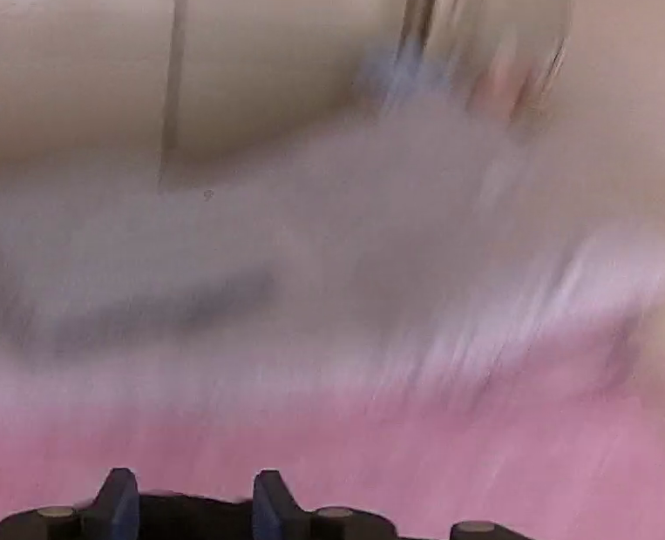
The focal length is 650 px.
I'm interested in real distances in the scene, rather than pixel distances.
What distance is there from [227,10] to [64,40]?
50.1 centimetres

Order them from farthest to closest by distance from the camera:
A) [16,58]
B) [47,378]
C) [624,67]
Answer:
[16,58] → [624,67] → [47,378]

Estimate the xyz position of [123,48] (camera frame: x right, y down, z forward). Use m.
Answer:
(-0.599, -0.678, 1.808)

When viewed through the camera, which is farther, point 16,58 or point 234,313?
point 16,58

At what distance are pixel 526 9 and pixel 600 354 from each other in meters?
0.844

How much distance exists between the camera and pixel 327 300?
1.015 meters

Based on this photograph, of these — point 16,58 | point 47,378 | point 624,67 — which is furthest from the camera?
point 16,58

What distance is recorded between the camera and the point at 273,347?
92.9 cm

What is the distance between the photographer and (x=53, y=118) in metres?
1.815

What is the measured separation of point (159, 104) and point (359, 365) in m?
1.310

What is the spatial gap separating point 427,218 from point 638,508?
25.22 inches

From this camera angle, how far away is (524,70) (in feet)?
4.853

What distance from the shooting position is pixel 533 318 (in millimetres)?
1006

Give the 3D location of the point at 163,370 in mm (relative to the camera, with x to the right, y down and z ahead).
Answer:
(-226, 134, 847)

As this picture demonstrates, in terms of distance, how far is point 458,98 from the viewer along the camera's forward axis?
1.631m

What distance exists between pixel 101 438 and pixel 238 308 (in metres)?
0.279

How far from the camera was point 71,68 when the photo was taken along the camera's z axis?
1775mm

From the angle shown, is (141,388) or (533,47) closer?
(141,388)

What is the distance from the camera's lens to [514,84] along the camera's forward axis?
4.936 feet

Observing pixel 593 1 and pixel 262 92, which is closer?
pixel 593 1

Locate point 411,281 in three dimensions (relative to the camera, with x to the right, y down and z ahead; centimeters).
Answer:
(12.9, 1.7, 105.1)

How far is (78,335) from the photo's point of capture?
2.701ft

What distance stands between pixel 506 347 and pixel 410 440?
0.212m
